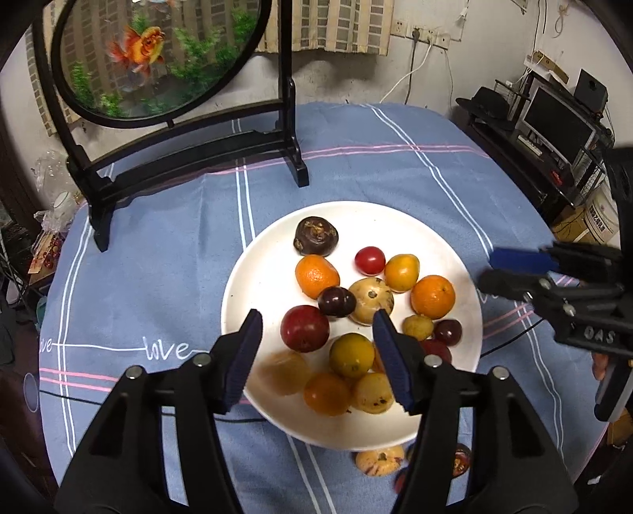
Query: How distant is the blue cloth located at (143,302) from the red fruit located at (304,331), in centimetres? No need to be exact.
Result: 20
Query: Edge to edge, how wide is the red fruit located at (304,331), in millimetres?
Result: 40
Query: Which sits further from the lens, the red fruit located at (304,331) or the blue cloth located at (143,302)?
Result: blue cloth
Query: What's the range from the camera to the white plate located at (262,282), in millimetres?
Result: 238
